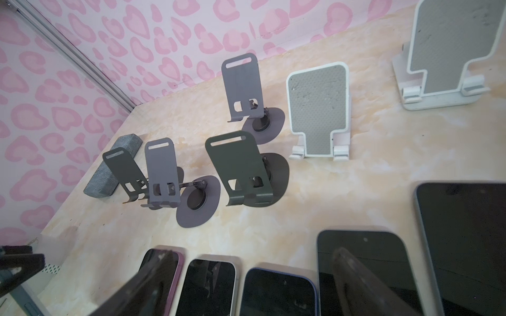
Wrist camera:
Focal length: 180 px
The distance from the camera to the black phone @ (452, 224) is 5.6 inches.
The purple phone @ (180, 256) lies roughly 7.4 inches from the fingertips.
The side offset from the fingertips to the black phone @ (452, 224) works out to 6.4 inches right.
